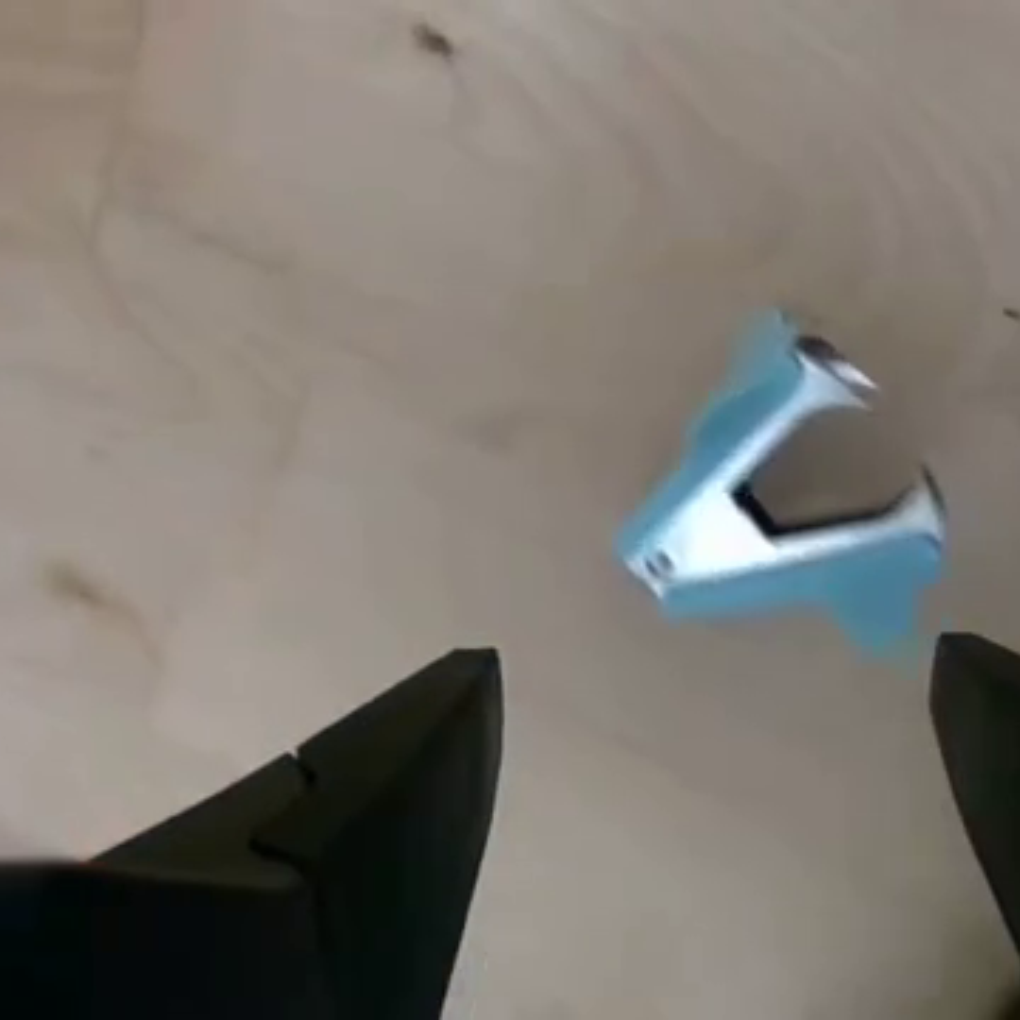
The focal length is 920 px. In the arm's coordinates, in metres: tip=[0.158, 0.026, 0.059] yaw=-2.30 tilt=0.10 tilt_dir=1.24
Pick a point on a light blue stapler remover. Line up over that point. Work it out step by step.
Light blue stapler remover: pixel (726, 565)
Where the gripper would land: (719, 518)
Error right in the picture: about 0.002 m
Error up in the picture: about -0.009 m
Picture right, in the arm's axes = (cos(yaw), sin(yaw)) = (cos(-2.30), sin(-2.30)) = (-0.666, -0.746)
Picture up, in the arm's axes = (-sin(yaw), cos(yaw)) = (0.746, -0.666)
Move = error right * picture right + error up * picture up = 0.002 * (-0.666, -0.746) + (-0.009) * (0.746, -0.666) = (-0.008, 0.005) m
New position = tip + move = (0.158, 0.026) + (-0.008, 0.005) = (0.150, 0.031) m
Distance to move = sqrt((-0.008)^2 + 0.005^2) = 0.009 m
Lined up already (within 0.02 m)? 0.009 < 0.02, so yes
